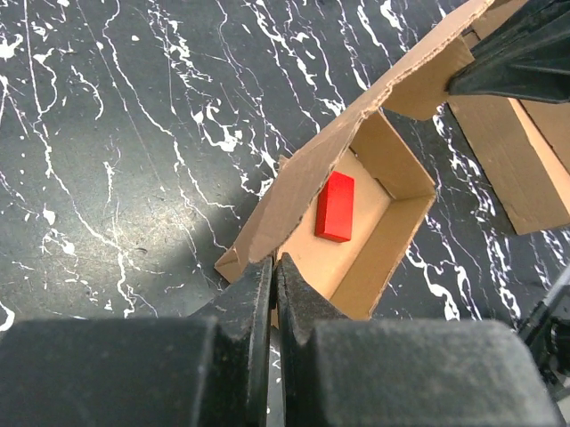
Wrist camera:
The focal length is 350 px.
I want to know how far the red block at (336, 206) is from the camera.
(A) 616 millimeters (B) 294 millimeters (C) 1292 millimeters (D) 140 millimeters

B

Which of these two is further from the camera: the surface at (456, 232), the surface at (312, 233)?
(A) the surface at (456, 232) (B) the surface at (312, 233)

A

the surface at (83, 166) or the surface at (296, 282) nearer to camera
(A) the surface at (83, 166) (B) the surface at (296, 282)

B

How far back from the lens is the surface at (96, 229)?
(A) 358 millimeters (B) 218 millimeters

B

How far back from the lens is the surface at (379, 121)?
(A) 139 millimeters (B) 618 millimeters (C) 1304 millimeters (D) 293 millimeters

D

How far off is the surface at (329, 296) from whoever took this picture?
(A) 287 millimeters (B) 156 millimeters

A

